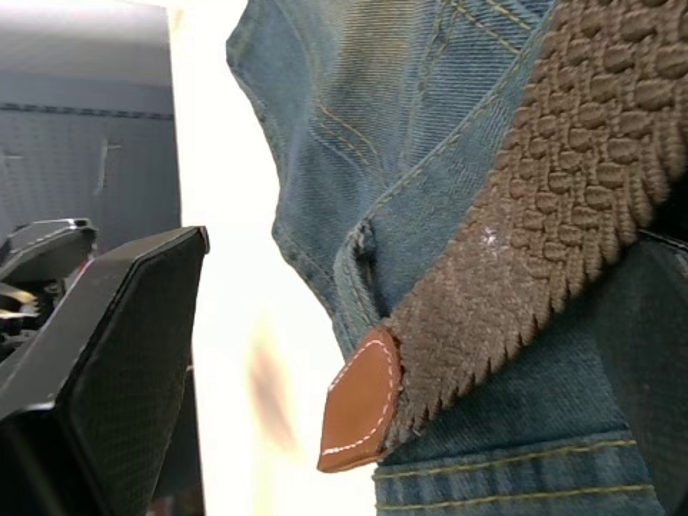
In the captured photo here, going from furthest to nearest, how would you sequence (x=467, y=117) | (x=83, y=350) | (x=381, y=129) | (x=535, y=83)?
(x=381, y=129) > (x=467, y=117) > (x=535, y=83) > (x=83, y=350)

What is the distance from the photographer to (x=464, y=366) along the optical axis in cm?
11.0

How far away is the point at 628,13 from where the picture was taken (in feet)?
0.237

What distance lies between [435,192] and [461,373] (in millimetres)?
57

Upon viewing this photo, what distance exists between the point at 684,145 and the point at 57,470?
8.2 centimetres

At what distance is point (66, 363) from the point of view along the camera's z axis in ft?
0.206

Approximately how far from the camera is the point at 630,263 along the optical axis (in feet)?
0.257

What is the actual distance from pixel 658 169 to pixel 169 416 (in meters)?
0.076

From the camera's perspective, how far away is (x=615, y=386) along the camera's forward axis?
8.3 cm

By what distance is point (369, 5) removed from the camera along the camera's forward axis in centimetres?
19.4

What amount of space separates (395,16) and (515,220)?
0.348ft

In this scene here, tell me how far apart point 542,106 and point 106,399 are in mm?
74

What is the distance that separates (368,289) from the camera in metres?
0.182

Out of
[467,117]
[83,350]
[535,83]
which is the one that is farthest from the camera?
[467,117]

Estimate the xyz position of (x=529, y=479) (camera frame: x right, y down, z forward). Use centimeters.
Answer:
(3.6, 4.2, 10.7)

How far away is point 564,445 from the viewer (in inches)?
4.05

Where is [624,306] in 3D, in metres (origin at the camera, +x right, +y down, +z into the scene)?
(0.041, 0.007, 0.081)

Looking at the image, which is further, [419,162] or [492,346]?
[419,162]

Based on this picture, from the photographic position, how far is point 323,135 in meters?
0.232

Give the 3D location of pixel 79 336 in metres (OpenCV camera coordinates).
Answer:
(-0.030, 0.009, 0.066)

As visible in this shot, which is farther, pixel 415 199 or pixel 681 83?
pixel 415 199

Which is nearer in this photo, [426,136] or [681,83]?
[681,83]
